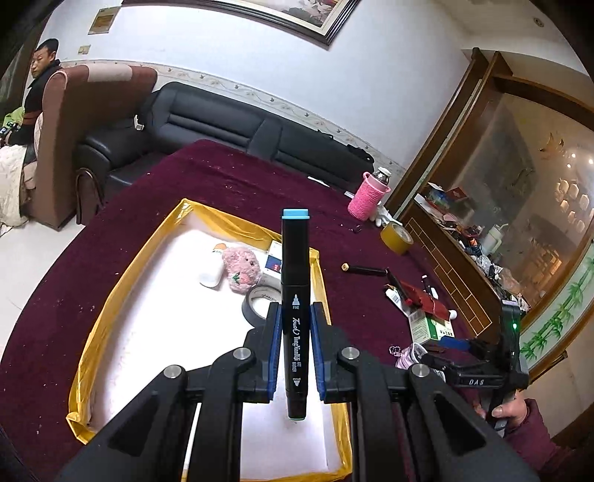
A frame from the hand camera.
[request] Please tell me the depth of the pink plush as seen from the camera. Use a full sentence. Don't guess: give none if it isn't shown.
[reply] The camera sees the pink plush at a depth of 27.4 centimetres.
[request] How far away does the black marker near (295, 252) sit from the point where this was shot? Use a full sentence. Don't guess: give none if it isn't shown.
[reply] The black marker near (295, 252) appears at a camera distance of 10.5 centimetres.
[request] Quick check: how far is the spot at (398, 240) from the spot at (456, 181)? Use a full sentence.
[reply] As the crow flies, the spot at (398, 240) to the spot at (456, 181) is 137.7 centimetres.
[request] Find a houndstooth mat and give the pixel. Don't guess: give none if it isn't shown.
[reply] none
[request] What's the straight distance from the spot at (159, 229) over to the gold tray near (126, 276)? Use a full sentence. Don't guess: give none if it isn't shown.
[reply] The actual distance between the spot at (159, 229) and the gold tray near (126, 276) is close to 8.1 centimetres.
